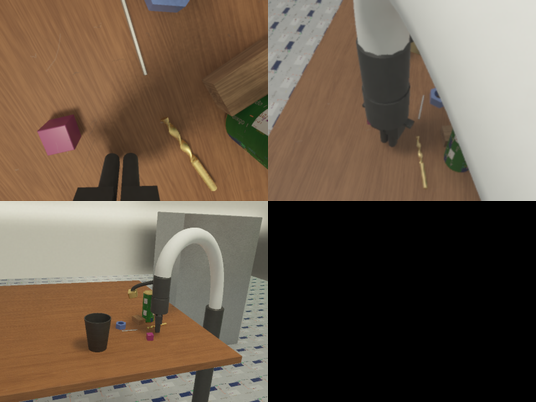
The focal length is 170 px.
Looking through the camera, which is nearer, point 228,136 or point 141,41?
point 141,41

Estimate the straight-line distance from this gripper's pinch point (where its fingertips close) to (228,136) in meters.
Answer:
0.107

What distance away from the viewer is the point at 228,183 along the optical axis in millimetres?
186

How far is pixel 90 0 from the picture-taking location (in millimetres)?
129

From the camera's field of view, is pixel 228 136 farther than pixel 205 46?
Yes

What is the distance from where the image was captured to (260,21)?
13.9 cm

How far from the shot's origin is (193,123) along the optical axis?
0.163m

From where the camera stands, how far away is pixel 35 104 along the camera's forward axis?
15.0cm

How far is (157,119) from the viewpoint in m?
0.160

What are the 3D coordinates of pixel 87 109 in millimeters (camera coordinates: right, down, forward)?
(-42, 8, 154)

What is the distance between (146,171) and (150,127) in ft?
0.166

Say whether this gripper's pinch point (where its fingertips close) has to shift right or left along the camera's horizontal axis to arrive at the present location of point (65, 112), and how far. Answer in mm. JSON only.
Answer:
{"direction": "left", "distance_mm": 50}

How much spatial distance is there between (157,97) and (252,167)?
0.132 m

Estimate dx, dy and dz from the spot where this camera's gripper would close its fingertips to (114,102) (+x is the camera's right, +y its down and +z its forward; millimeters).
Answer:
(-6, -55, -4)

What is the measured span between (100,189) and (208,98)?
11.8 centimetres

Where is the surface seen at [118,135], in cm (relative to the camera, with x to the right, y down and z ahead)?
(-1.5, 3.3, 16.3)

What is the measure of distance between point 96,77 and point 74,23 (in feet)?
0.146

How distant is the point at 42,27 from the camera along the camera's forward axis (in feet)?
0.435

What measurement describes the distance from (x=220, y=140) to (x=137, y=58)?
0.116 meters

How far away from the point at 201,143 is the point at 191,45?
0.313 feet

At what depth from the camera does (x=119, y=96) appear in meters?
0.152

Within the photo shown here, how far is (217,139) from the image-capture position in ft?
0.555

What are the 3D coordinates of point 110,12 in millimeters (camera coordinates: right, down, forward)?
(-18, -68, 132)
